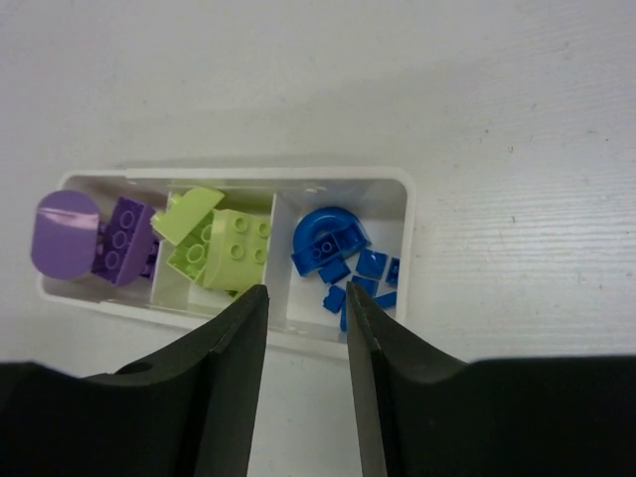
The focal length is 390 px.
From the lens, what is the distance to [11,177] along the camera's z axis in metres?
0.423

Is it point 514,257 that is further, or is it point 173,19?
point 173,19

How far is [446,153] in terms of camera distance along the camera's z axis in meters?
0.255

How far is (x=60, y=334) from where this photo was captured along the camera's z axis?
0.354m

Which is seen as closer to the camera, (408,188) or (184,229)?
(408,188)

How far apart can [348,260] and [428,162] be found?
0.275 ft

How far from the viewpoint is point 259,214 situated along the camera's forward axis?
0.976 feet

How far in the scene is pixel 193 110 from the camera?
1.122ft

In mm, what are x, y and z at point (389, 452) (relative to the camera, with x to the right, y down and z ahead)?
(11, 35, 64)

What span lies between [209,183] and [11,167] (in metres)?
0.321

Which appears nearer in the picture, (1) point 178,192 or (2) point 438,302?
(2) point 438,302

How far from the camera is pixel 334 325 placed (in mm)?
259

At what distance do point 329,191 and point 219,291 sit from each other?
12.2 cm

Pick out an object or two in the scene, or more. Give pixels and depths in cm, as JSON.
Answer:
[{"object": "long shallow white plastic tray", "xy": [407, 213], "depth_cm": 19.3}, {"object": "yellow-green blocks", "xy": [224, 249], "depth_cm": 22.6}]

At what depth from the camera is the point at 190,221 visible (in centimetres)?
25.3

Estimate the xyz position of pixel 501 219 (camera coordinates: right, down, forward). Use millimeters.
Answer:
(110, -13, 237)

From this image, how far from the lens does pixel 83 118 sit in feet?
1.296

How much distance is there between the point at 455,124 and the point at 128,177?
22.5 cm
